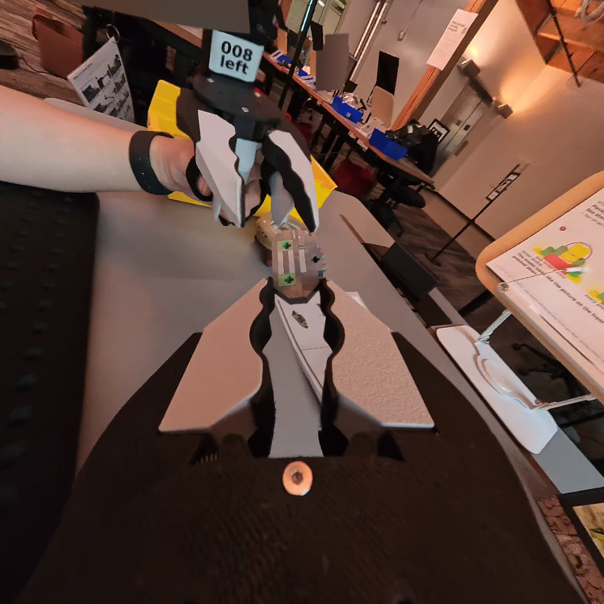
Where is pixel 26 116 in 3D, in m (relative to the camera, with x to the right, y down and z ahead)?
(-0.251, -0.169, 0.230)

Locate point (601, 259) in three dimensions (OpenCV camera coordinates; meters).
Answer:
(0.400, -0.057, 0.338)

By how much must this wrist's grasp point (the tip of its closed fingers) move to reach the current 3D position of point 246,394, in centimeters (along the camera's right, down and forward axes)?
(-1.4, 3.9, -8.2)

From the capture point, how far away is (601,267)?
1.102ft

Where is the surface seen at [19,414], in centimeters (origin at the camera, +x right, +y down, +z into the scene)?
(-16.9, 6.7, 15.1)

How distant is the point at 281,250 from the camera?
14.9cm

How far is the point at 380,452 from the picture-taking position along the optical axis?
66 millimetres

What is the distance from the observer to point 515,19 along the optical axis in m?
4.45

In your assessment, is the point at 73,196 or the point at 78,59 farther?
the point at 78,59

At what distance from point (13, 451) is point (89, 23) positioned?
2030 mm

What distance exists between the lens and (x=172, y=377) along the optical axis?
0.08 meters

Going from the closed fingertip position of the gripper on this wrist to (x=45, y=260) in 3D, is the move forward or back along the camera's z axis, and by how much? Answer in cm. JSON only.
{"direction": "forward", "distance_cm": 6.7}

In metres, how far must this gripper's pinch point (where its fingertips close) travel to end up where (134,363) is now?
0.17

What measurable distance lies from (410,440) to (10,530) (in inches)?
7.72

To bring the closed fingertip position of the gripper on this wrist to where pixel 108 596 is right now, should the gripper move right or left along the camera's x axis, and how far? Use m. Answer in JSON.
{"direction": "left", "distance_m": 0.027}

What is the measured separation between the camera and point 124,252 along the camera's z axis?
0.29 meters

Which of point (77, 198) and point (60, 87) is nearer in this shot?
point (77, 198)

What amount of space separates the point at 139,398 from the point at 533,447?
1.768 ft

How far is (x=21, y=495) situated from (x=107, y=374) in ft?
0.28

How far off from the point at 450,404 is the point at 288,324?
0.878ft

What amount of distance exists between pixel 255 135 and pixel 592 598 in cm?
55.5

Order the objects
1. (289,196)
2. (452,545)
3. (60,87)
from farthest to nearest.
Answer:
(60,87) → (289,196) → (452,545)

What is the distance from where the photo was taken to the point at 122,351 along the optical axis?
0.22 m

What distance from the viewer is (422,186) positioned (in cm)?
298.7

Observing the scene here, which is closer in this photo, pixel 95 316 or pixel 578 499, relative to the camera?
pixel 95 316

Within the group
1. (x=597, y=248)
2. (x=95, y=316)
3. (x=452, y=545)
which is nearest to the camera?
(x=452, y=545)

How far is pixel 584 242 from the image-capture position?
1.156 ft
